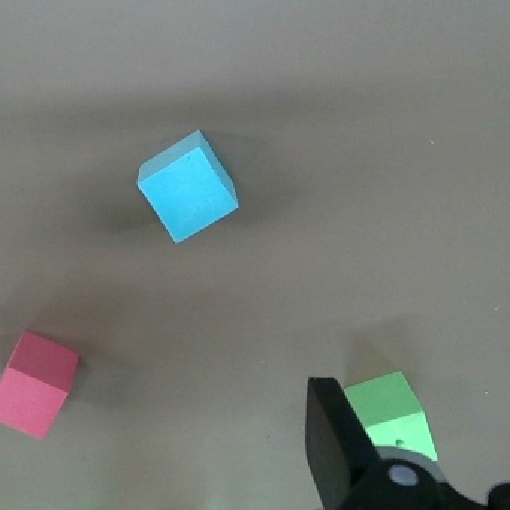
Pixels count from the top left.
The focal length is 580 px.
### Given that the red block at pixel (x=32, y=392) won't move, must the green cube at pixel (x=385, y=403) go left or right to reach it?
left

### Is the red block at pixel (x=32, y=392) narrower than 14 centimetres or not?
yes

